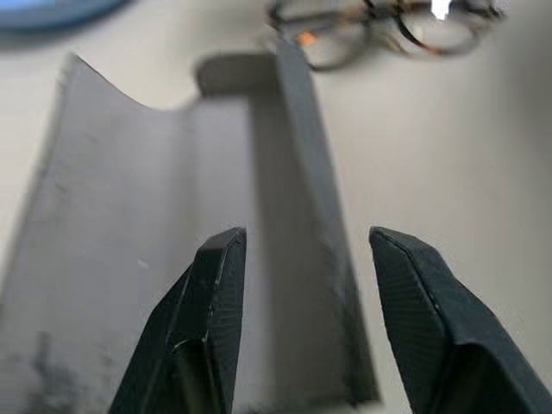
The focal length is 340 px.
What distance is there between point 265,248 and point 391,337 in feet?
0.208

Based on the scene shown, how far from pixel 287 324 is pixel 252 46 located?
0.529ft

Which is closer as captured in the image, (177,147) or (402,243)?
(402,243)

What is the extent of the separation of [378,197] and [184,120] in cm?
10.8

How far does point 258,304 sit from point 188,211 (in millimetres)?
56

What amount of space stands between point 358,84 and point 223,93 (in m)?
0.072

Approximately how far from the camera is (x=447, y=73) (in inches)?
6.85

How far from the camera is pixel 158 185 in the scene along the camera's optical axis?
0.536ft

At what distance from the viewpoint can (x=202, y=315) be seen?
6.4cm

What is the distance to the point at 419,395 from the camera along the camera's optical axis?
0.070 meters

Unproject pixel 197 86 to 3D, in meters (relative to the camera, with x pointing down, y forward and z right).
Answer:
(-0.068, 0.191, -0.044)

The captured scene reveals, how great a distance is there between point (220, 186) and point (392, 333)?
0.101 metres

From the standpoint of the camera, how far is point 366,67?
0.182m

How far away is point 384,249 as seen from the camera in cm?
9.1

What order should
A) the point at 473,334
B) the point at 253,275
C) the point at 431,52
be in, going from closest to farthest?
the point at 473,334 < the point at 253,275 < the point at 431,52

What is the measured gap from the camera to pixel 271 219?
0.145 meters

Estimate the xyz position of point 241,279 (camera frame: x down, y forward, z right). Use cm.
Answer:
(2.2, 10.6, -1.1)

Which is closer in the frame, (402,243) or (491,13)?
(402,243)

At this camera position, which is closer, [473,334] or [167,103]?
[473,334]

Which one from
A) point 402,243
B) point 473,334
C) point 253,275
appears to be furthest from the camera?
point 253,275

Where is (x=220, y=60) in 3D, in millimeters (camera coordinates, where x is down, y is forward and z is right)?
(-77, 177, -29)

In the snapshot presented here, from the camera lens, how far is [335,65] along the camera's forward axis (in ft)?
0.609

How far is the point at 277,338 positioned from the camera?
4.57 inches
